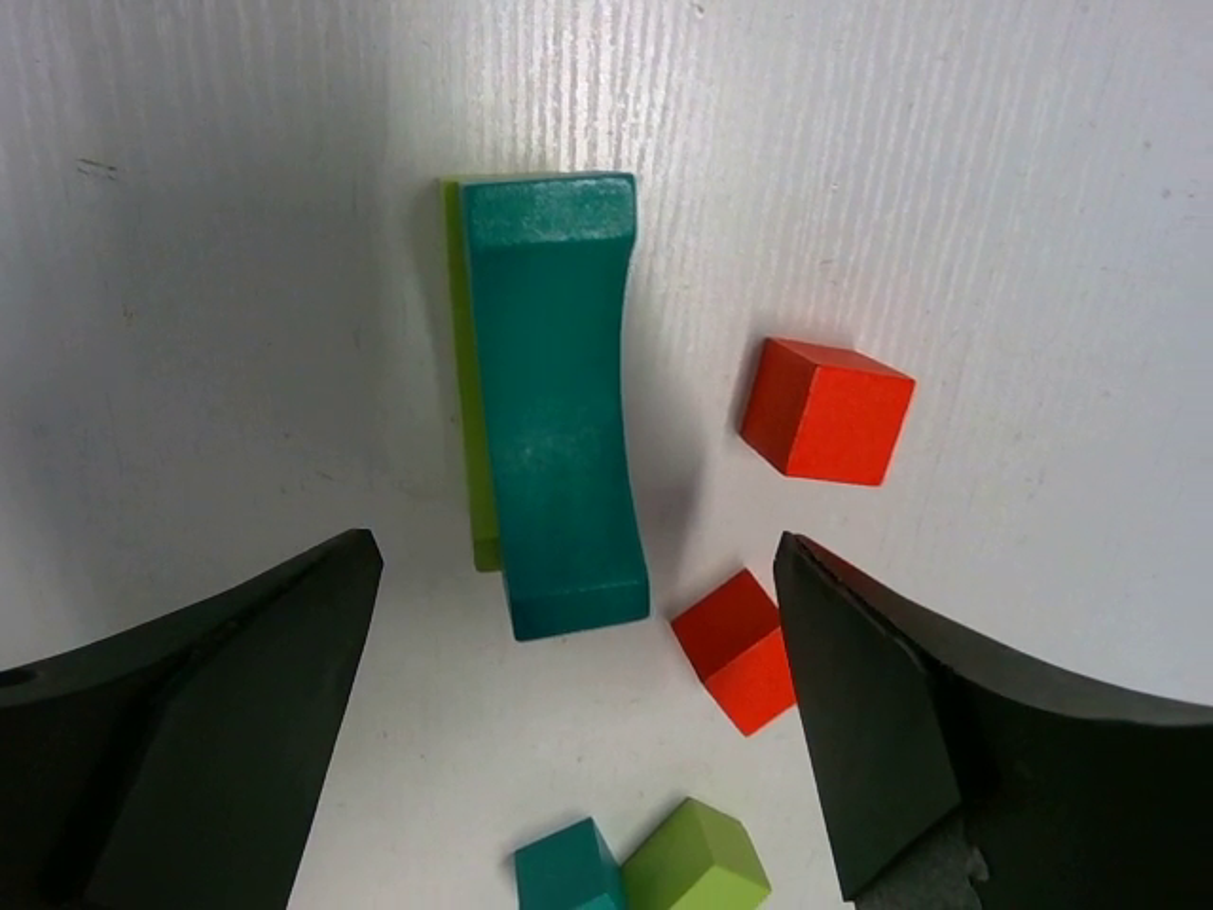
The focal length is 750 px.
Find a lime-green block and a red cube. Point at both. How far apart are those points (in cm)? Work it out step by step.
Lime-green block: at (696, 863), depth ≈ 20.5 cm
Red cube: at (827, 408), depth ≈ 15.4 cm
Gap across the image ≈ 12.4 cm
Depth gap = 20.5 − 15.4 = 5.1 cm
Distance = √(gap across the image² + depth gap²) = √(12.4² + 5.1²) = 13.4 cm
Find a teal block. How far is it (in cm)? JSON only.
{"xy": [550, 237], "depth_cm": 10.8}
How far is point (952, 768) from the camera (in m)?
0.075
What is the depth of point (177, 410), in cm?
14.9
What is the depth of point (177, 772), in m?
0.081
